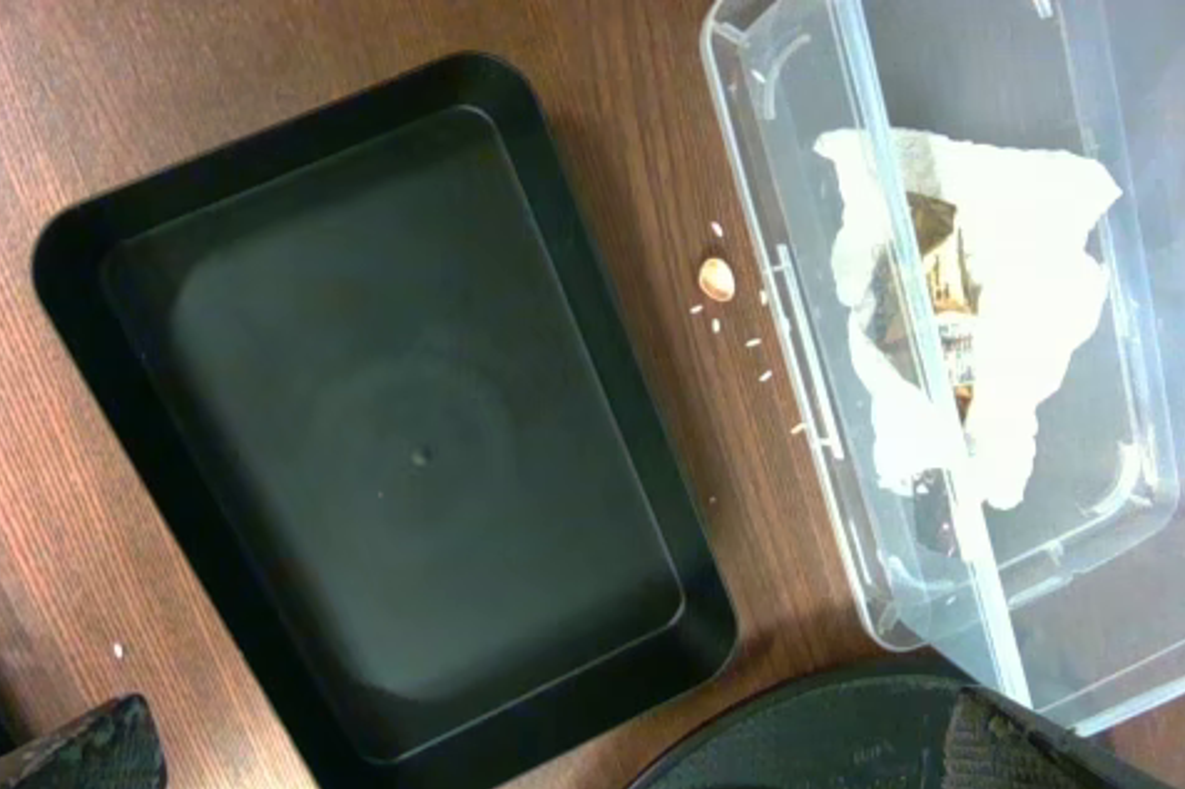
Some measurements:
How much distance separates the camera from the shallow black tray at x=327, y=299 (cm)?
32.8cm
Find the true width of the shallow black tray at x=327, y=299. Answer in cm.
19.9cm
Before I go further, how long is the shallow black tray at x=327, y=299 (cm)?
28.1cm
